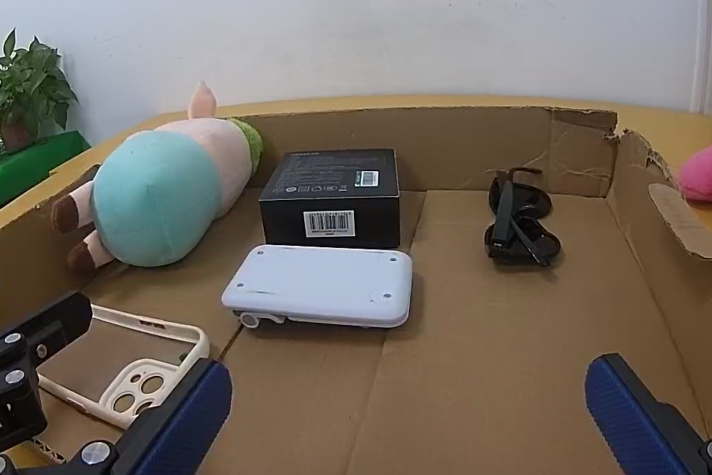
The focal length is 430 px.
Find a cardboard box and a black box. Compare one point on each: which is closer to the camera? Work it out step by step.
Cardboard box: at (434, 457), depth ≈ 16.5 cm
Black box: at (322, 198), depth ≈ 29.4 cm
Comparison: 16.5 < 29.4
Closer to the camera: cardboard box
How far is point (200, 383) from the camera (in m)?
0.091
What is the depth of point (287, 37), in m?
0.835
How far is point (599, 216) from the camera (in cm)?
34.3
